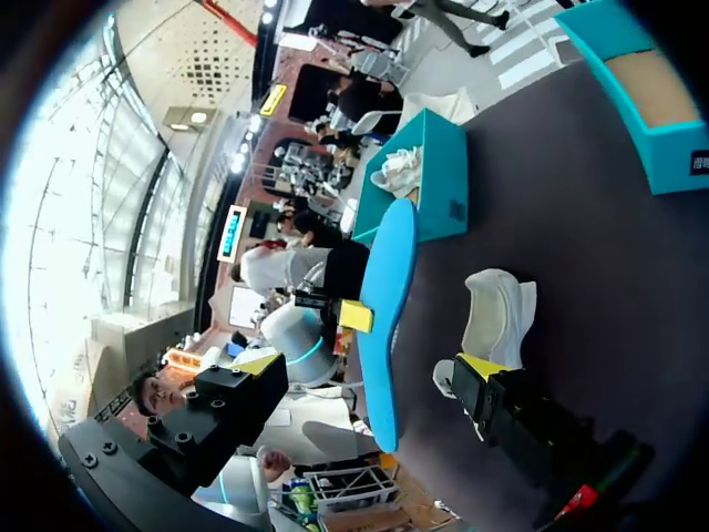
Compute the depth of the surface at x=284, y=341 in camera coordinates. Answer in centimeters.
40.3 centimeters

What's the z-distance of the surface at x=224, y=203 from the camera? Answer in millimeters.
5952 millimeters

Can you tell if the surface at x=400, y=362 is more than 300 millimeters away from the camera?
Yes

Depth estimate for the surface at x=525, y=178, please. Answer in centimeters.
34.8 centimeters

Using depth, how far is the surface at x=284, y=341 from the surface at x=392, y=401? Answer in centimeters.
28.5 centimeters

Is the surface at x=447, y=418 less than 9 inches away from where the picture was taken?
No

